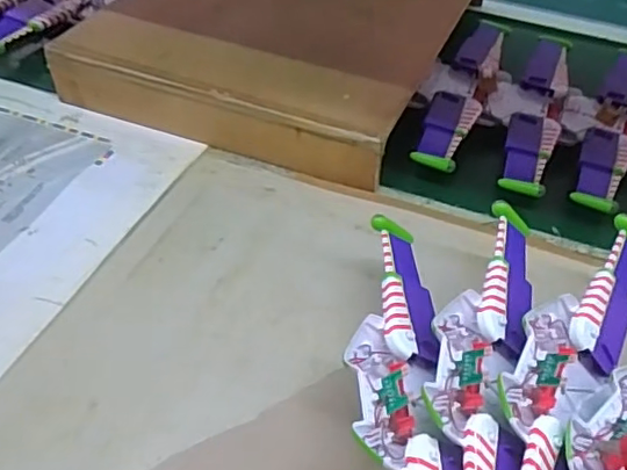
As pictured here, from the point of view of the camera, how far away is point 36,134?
0.687 meters

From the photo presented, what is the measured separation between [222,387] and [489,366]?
0.616 feet

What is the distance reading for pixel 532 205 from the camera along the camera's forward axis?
629mm

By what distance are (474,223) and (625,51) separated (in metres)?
0.389

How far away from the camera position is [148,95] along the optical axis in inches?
26.02

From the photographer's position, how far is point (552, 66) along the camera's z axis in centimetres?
74.2

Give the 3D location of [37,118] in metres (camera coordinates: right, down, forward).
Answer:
(-0.277, -0.117, 0.701)

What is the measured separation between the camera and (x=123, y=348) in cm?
49.6

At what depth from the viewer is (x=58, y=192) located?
62.3cm

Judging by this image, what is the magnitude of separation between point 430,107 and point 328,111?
129mm

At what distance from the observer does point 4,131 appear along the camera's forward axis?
27.09 inches

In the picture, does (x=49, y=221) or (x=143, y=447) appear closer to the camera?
(x=143, y=447)

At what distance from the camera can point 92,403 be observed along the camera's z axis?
464 mm

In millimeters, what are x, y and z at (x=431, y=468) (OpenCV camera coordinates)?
(68, 134, 364)

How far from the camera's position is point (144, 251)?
0.566 meters

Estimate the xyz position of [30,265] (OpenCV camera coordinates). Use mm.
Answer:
(-227, 25, 555)

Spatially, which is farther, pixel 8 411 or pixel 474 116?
pixel 474 116

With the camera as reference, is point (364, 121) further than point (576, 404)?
Yes

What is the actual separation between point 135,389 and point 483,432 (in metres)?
0.245

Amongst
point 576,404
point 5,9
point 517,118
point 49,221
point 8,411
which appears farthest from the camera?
point 5,9

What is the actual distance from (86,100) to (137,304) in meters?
0.283

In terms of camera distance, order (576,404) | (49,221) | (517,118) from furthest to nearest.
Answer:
(517,118)
(49,221)
(576,404)

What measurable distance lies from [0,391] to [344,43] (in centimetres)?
45.2
